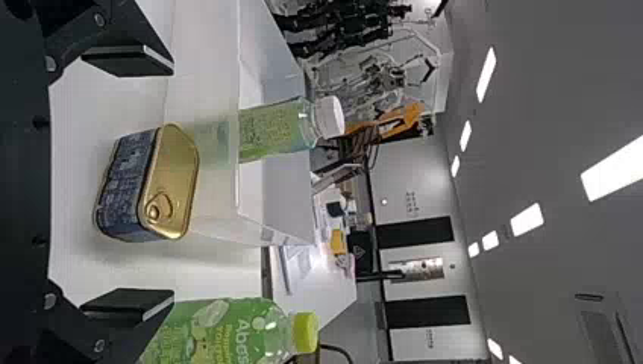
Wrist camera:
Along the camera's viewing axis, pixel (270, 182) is 54.0 cm out.
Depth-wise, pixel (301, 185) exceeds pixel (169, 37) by 18.4 cm.
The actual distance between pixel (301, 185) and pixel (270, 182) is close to 5.0 cm.
